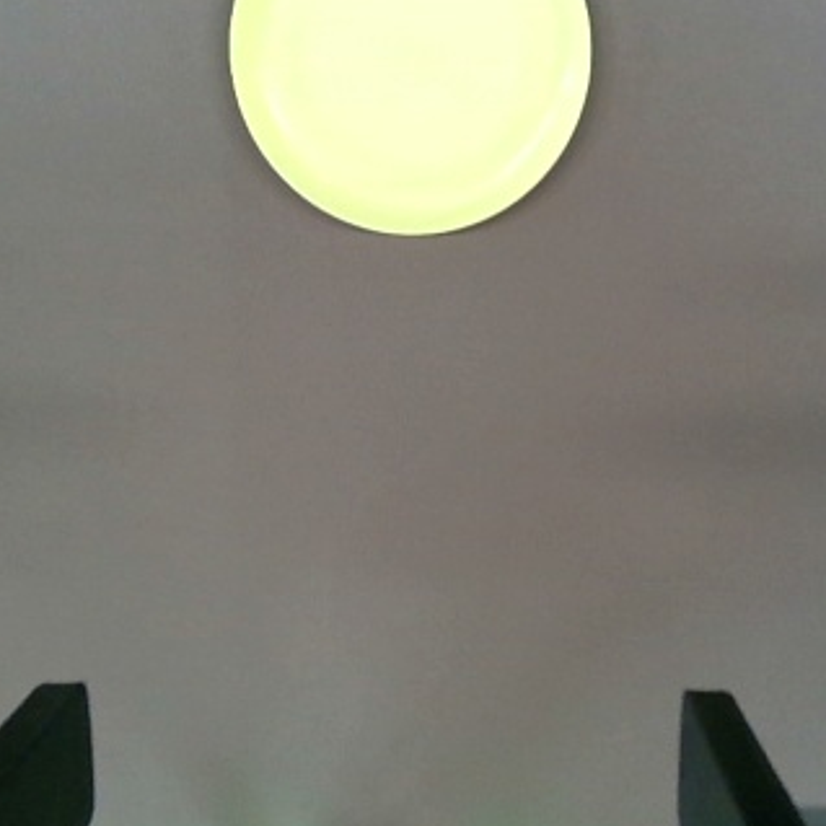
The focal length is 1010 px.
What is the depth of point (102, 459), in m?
0.60
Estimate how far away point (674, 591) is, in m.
0.62
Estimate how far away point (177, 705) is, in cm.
65.3
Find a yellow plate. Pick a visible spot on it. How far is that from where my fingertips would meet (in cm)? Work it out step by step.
Where the fingertips would meet: pixel (396, 715), depth ≈ 16.4 cm
Yellow plate: pixel (413, 47), depth ≈ 52.4 cm
Forward = object depth − fingertip depth = 52.4 − 16.4 = 36.0 cm
Right of the fingertips ≈ -1.5 cm
Down from the fingertips ≈ -21.8 cm
Total distance = √(forward² + right² + down²) = √(36.0² + (-1.5)² + (-21.8)²) = 42.1 cm
